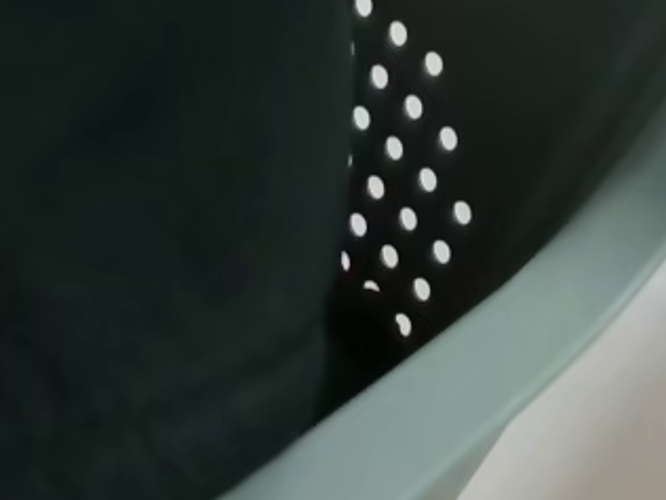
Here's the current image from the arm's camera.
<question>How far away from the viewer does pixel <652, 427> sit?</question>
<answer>~38.7 cm</answer>
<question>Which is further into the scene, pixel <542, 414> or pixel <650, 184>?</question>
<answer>pixel <542, 414></answer>
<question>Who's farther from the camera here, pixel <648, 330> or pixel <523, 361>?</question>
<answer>pixel <648, 330></answer>
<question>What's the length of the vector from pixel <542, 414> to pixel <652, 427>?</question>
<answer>~3.7 cm</answer>
